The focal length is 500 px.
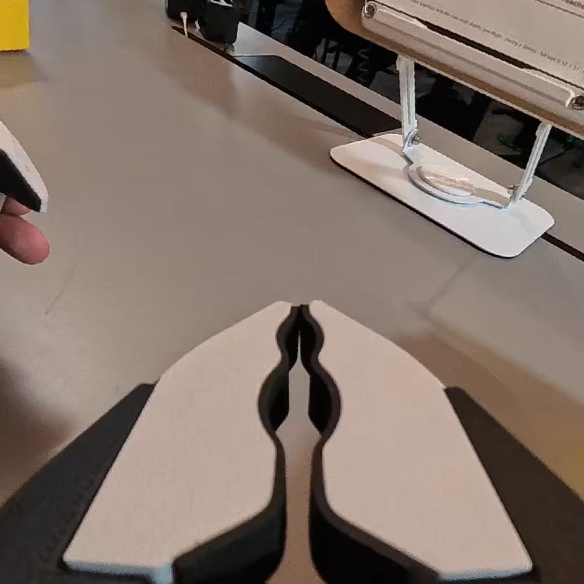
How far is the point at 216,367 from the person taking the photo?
0.101 meters

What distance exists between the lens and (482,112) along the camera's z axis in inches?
82.71

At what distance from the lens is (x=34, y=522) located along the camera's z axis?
6.8cm

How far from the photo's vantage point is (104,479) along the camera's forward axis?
0.244ft

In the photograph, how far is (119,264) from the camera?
327mm

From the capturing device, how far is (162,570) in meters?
0.061

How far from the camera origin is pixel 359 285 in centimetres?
37.3

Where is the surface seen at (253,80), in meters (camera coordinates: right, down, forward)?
(-0.051, -0.272, 0.684)

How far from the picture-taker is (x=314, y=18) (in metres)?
2.120

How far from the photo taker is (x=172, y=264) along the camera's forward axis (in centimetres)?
34.0
